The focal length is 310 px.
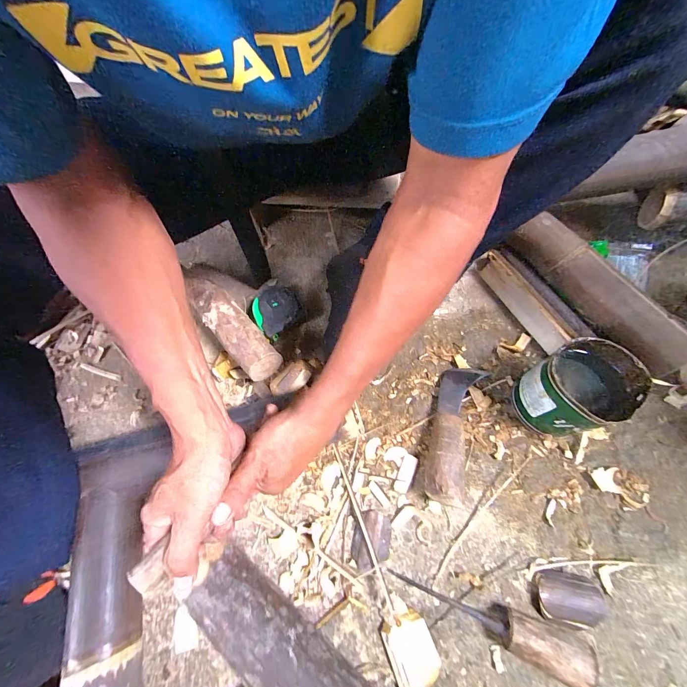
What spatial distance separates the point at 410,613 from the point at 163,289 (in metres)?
0.43

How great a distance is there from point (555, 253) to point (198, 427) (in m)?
0.55

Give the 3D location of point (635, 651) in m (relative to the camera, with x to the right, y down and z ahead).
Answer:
(0.316, 0.332, 0.336)

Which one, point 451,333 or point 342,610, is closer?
point 342,610

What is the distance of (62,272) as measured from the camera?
265 mm

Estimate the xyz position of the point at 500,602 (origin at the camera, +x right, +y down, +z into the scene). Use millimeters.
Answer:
(182, 299, 362)

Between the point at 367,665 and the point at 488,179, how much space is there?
499mm

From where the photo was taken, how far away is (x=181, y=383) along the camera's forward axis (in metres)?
0.29

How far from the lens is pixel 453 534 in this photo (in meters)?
0.39

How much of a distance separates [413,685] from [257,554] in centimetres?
21.6

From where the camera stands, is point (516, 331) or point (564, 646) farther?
point (516, 331)

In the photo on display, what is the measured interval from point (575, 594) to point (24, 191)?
0.66 meters

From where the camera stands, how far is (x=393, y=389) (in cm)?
48.0

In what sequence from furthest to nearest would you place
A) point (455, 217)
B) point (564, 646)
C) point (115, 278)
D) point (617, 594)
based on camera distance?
point (617, 594)
point (564, 646)
point (115, 278)
point (455, 217)

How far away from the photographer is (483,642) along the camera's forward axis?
0.35 metres

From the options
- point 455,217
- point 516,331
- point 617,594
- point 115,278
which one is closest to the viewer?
point 455,217

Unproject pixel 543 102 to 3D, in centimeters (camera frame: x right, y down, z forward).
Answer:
(12.0, -14.4, 18.0)

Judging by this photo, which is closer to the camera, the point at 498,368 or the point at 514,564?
the point at 514,564

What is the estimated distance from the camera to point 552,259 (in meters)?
0.48

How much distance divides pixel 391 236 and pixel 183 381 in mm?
227

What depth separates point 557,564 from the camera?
1.228 feet

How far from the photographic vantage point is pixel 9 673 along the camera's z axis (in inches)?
12.82

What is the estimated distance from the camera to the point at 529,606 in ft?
1.18
